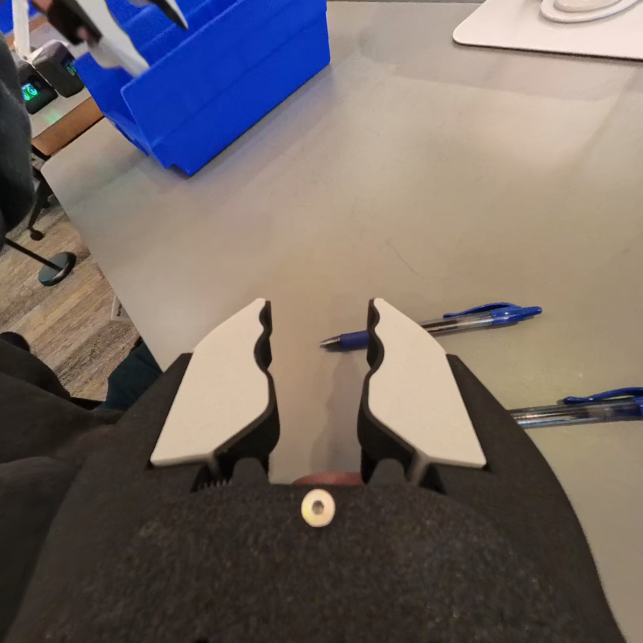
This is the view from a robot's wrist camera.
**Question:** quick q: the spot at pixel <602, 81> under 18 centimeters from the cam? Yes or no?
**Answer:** No

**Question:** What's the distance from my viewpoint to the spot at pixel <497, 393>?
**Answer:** ~16.1 centimeters

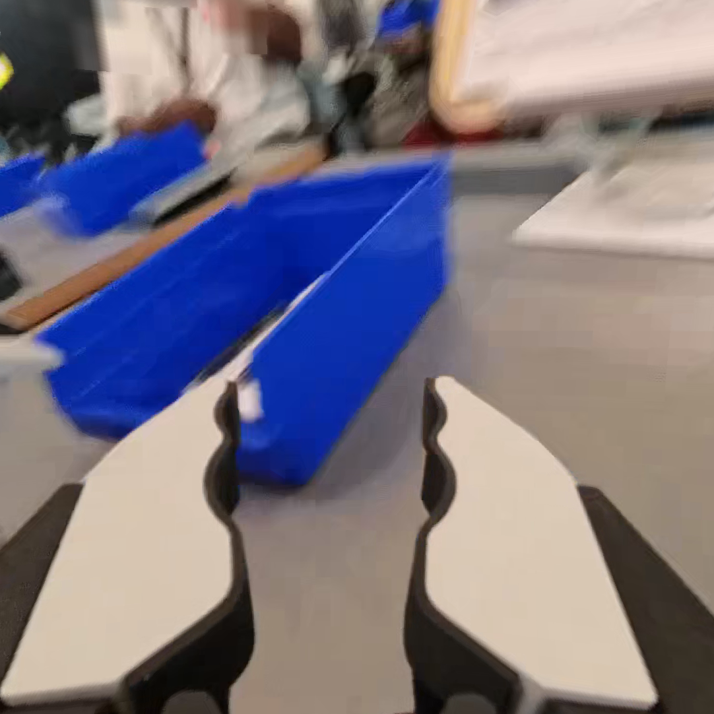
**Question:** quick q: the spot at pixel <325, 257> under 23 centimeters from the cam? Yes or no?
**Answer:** No

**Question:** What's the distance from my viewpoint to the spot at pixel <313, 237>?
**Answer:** ~54.7 centimeters

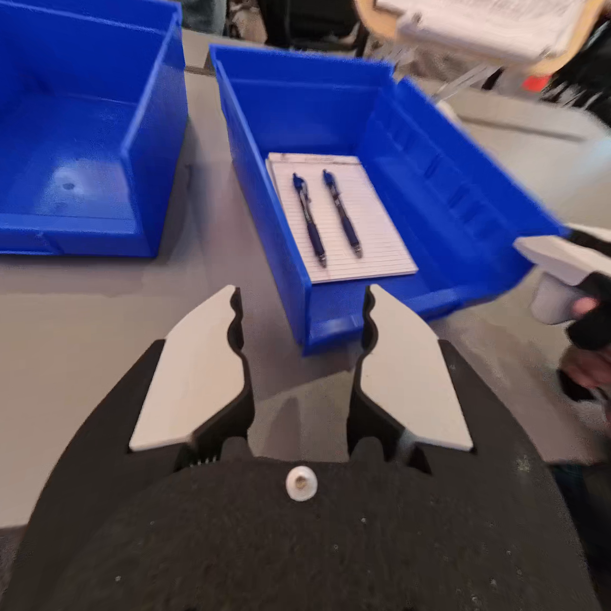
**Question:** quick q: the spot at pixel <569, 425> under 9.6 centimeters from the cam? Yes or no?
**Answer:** No

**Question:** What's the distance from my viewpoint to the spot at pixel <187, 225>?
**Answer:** ~26.3 centimeters

